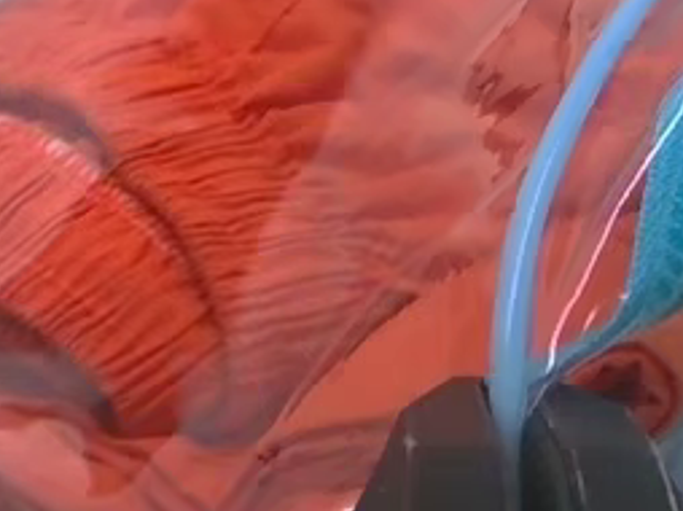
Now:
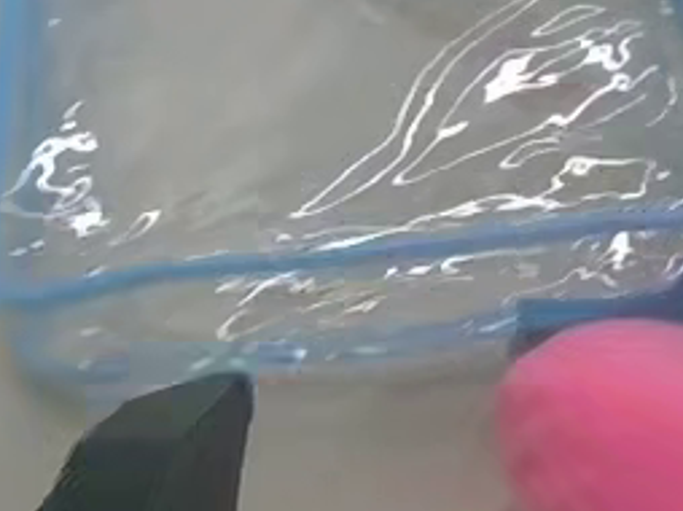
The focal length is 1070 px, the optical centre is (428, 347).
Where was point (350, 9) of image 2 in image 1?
hidden
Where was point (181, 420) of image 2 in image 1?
on the gripper
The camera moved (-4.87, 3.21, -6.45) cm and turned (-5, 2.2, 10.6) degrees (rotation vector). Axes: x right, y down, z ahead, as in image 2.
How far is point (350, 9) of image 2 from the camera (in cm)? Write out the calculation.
In image 1: hidden, so can't triangulate
Depth ~ 30.2 cm
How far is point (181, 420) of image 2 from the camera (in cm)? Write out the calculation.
In image 1: it moves with the camera, so can't triangulate
Depth ~ 8.3 cm
